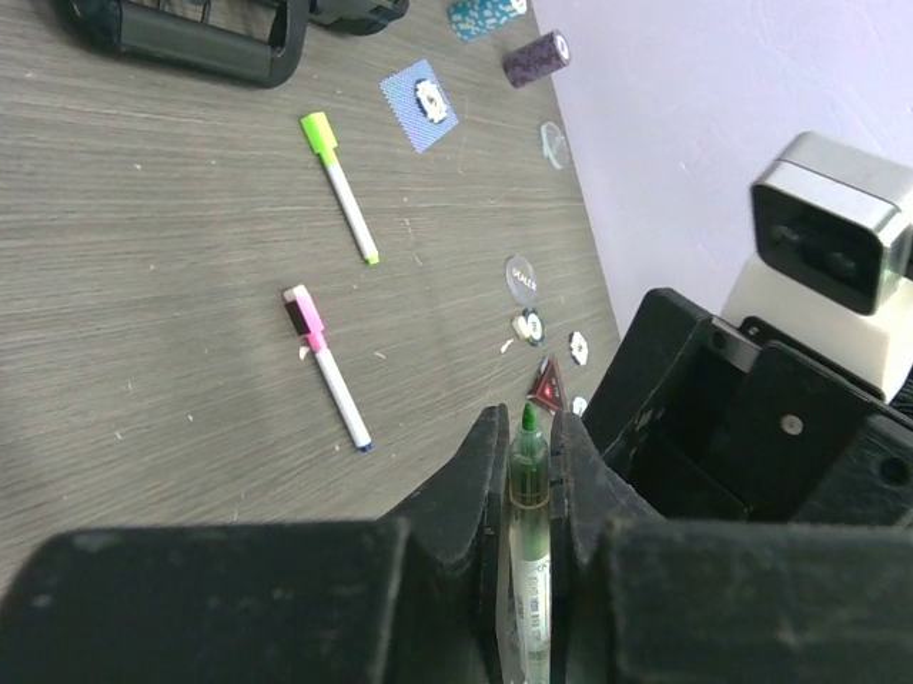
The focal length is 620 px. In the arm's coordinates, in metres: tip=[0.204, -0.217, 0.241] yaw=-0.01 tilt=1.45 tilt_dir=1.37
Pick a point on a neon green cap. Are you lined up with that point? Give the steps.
Neon green cap: at (315, 127)
Where the gripper would land if lowered straight down: (70, 518)
Error right in the image ≈ 0.056 m
Error up in the image ≈ 0.266 m
Image right, in the arm's axes = (cos(yaw), sin(yaw)) = (cos(-0.01), sin(-0.01)) = (1.000, -0.010)
Image up, in the arm's axes = (-sin(yaw), cos(yaw)) = (0.010, 1.000)
Move = error right * image right + error up * image up = 0.056 * (1.000, -0.010) + 0.266 * (0.010, 1.000) = (0.059, 0.265) m
Goal = tip + move = (0.204, -0.217) + (0.059, 0.265) = (0.263, 0.048) m
Distance to move = sqrt(0.059^2 + 0.265^2) = 0.271 m
Lined up (within 0.02 m)? 0.271 >= 0.02, so no
